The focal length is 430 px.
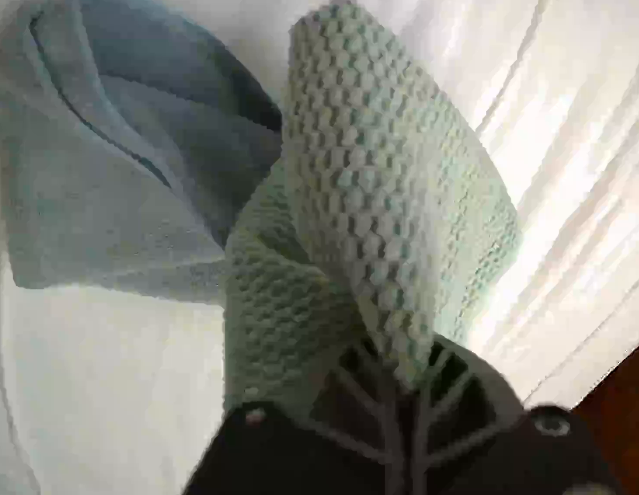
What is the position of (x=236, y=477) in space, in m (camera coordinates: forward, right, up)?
(0.067, -0.014, -0.036)

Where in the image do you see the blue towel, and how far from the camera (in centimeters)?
(108, 168), 17.5 centimeters

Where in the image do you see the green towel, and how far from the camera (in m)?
(379, 187), 0.088 m

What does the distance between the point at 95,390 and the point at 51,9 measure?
238 millimetres

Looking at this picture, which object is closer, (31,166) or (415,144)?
(415,144)

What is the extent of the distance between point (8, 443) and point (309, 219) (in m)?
0.342

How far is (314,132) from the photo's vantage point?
0.299 ft

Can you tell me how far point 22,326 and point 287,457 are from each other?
231 millimetres

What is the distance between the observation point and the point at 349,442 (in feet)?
0.238

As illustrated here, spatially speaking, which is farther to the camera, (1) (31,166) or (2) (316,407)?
(1) (31,166)

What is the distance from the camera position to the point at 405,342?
9.1 cm

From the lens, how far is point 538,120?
246mm

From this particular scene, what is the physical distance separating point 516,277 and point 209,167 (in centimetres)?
27.7

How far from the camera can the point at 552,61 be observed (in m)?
0.224

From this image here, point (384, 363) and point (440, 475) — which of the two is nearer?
point (440, 475)

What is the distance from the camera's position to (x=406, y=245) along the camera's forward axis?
0.293 feet

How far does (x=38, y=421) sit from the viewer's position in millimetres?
292

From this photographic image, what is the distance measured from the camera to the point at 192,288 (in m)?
0.237

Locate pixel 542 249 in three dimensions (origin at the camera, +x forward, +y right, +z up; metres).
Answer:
(0.330, 0.185, -0.004)
